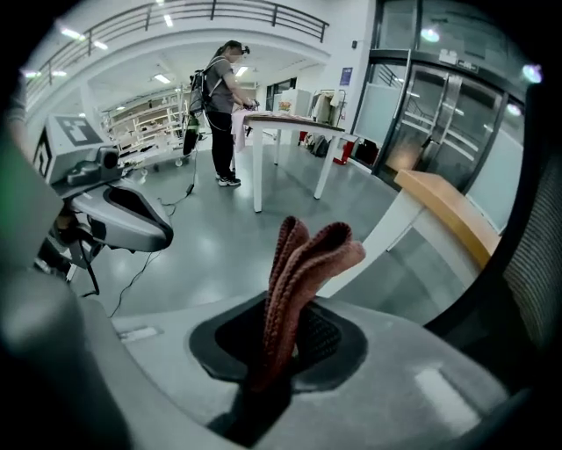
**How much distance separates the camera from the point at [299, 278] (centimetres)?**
~8 cm

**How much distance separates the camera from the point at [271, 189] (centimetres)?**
~149 cm

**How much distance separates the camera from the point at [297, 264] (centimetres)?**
~8 cm

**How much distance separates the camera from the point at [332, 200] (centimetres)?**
~146 cm

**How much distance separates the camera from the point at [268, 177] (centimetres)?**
~169 cm

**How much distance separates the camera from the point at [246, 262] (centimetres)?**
~85 cm

